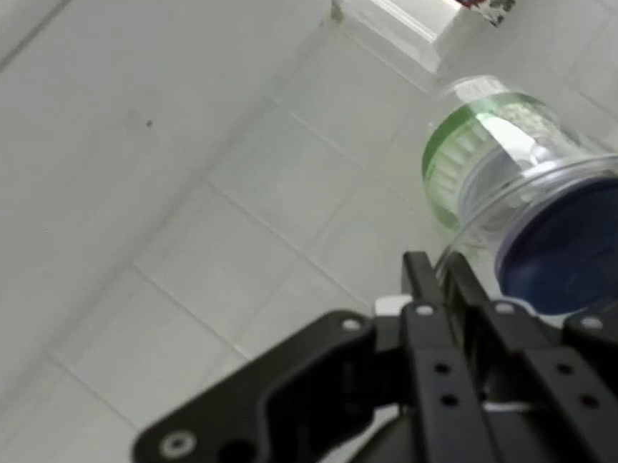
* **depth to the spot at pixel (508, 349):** 105 millimetres
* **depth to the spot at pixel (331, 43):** 582 millimetres
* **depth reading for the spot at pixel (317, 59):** 578 millimetres
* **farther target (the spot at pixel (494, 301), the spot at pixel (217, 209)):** The spot at pixel (217, 209)
